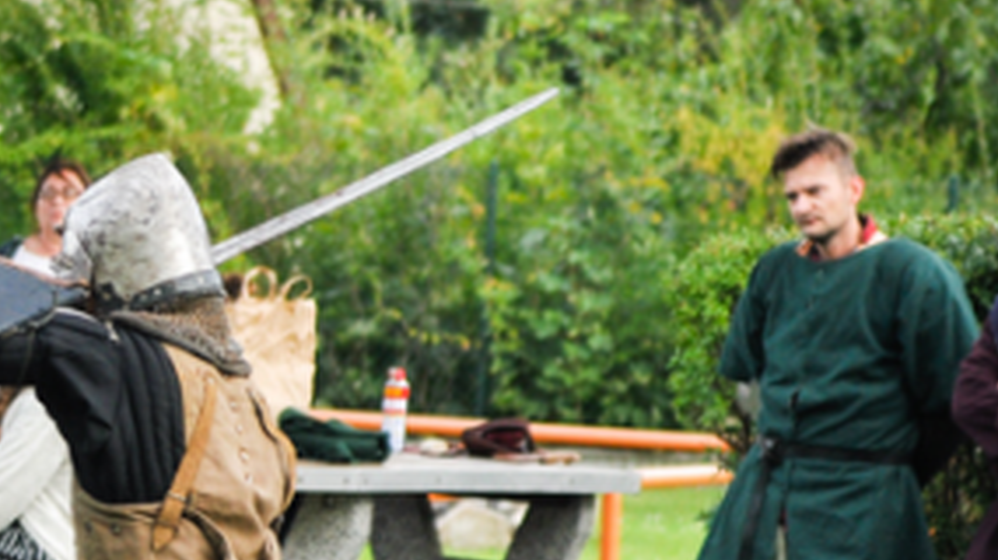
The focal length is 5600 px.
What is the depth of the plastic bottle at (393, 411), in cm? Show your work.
Edges: (399, 365), (391, 457)
Physical span ≈ 34.0 cm
Span in pixels = √((399 - 391)² + (457 - 365)²) = 92 px
Depth = focal length · physical span / span in pixels = 5600 · 34.0 / 92 = 2069.6 cm
